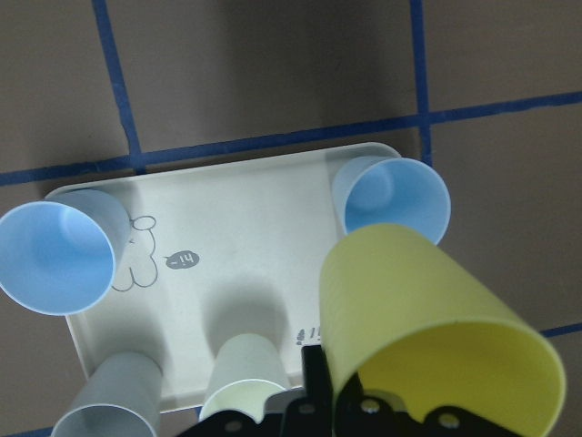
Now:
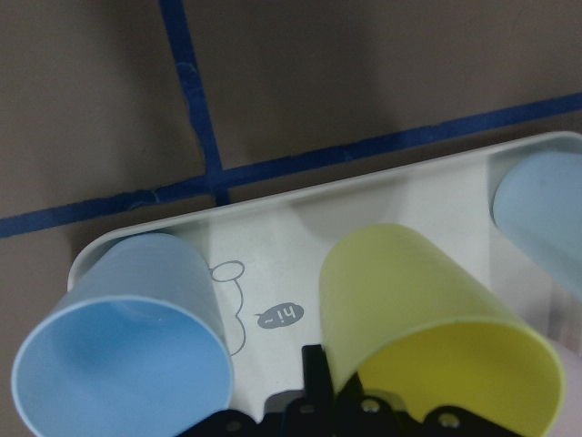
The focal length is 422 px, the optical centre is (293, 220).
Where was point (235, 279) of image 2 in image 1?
[150, 229]
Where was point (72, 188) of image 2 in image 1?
[44, 157]
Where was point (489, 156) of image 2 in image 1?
[324, 156]
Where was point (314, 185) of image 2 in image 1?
[204, 167]
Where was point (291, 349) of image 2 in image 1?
[191, 286]
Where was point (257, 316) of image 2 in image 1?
[165, 258]
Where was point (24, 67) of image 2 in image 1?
[20, 81]
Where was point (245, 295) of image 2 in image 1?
[156, 242]
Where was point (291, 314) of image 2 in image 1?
[190, 259]
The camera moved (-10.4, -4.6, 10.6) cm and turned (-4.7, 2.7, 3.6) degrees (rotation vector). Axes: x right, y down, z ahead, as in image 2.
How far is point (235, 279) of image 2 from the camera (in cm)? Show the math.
In image 1: (150, 229)
Lens distortion: small
With the camera's turn undone = (150, 229) rotated by (4.7, -2.7, -3.6) degrees = (127, 204)
Parallax in x = 127 − 235 = -108 px
Pixels from centre = 127 − 293 = -166 px
Depth = (focal length × move right − pixels from centre × move ahead) ÷ parallax = (422 × (-10.4) − (-166) × 10.6) ÷ (-108) = (-4388.8 − (-1759.6)) ÷ (-108) = -2629.2 ÷ (-108) = 24.3 cm
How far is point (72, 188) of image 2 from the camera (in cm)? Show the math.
In image 1: (44, 157)
Lens distortion: small
With the camera's turn undone = (44, 157) rotated by (4.7, -2.7, -3.6) degrees = (8, 136)
Parallax in x = 8 − 72 = -64 px
Pixels from centre = 8 − 293 = -285 px
Depth = (focal length × move right − pixels from centre × move ahead) ÷ parallax = (422 × (-10.4) − (-285) × 10.6) ÷ (-64) = (-4388.8 − (-3021)) ÷ (-64) = -1367.8 ÷ (-64) = 21.4 cm
